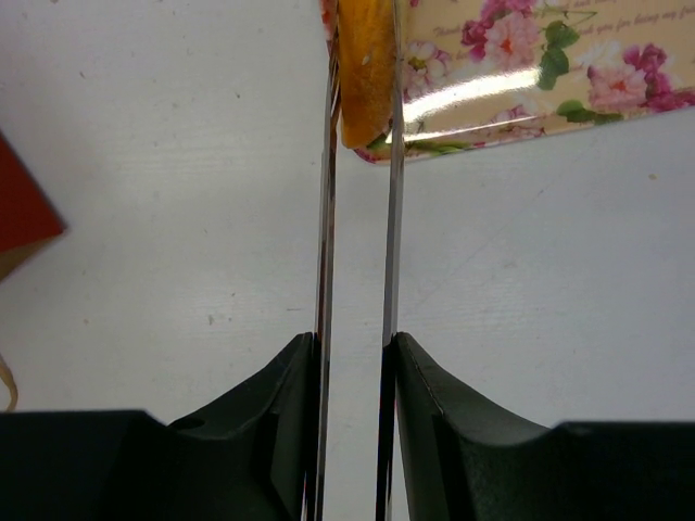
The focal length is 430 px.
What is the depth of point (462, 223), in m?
0.279
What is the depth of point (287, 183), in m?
0.284
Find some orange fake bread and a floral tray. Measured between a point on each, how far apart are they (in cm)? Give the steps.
Orange fake bread: at (365, 21), depth ≈ 19.2 cm
Floral tray: at (501, 71), depth ≈ 25.2 cm
Difference in the image plane ≈ 8.2 cm
Depth difference = 25.2 - 19.2 = 6.0 cm
Distance = sqrt(difference in the image plane^2 + depth difference^2) = sqrt(8.2^2 + 6.0^2) = 10.2 cm
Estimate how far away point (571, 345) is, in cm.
29.1
